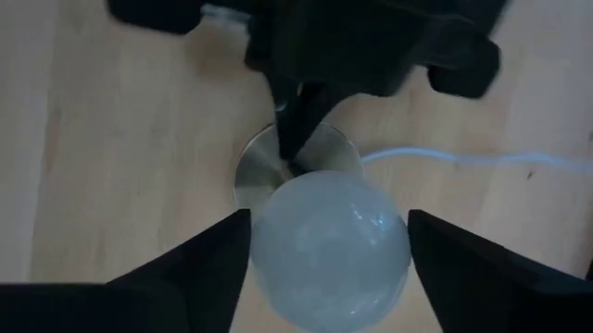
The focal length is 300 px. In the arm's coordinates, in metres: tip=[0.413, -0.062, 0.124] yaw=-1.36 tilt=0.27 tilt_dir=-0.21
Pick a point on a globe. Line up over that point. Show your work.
Globe: at (329, 245)
Spot straight below the gripper: (328, 218)
Offset right in the image ≈ 0.000 m
Offset up in the image ≈ -0.007 m
Image right, in the arm's axes = (cos(yaw), sin(yaw)) = (cos(-1.36), sin(-1.36)) = (0.209, -0.978)
Image up, in the arm's axes = (-sin(yaw), cos(yaw)) = (0.978, 0.209)
Move = offset right × image right + offset up × image up = 0.000 × (0.209, -0.978) + (-0.007) × (0.978, 0.209) = (-0.007, -0.001) m
Target = tip + move = (0.413, -0.062) + (-0.007, -0.001) = (0.406, -0.063) m
Length of the move = √((-0.007)² + (-0.001)²) = 0.007 m
Lined up to begin with (within 0.02 m)? 0.007 < 0.02, so yes
